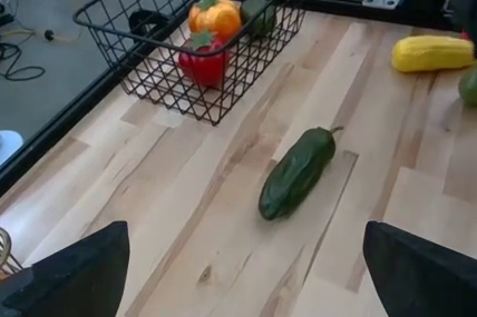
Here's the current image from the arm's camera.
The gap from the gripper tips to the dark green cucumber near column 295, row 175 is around 26.0 centimeters.
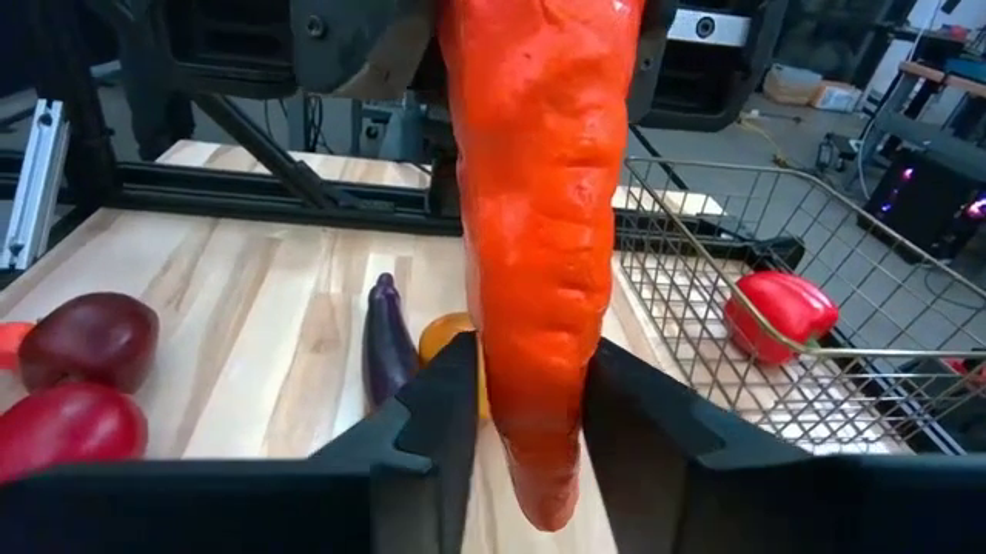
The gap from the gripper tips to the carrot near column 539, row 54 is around 6.2 centimeters.
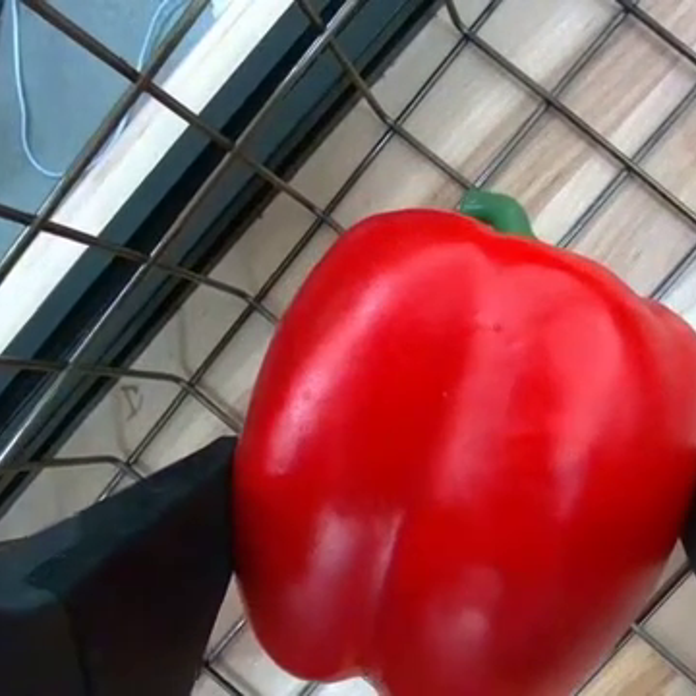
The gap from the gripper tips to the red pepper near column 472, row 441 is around 2.7 centimeters.
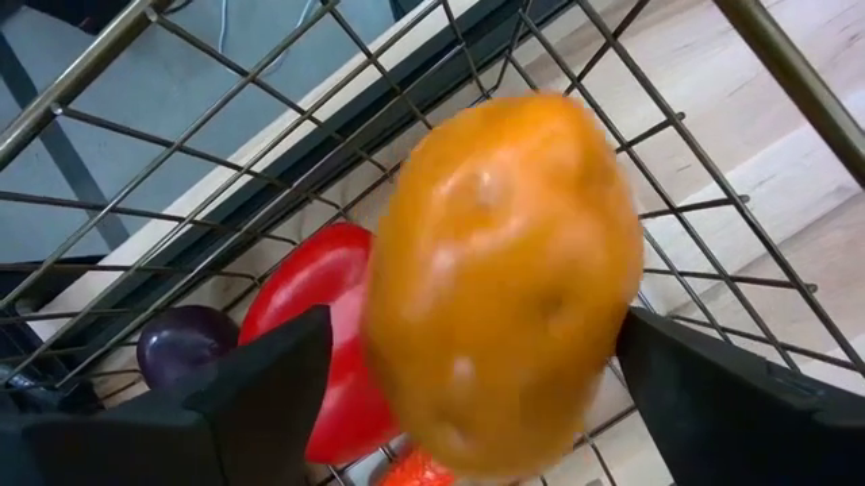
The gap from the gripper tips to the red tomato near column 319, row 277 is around 6.2 centimeters.
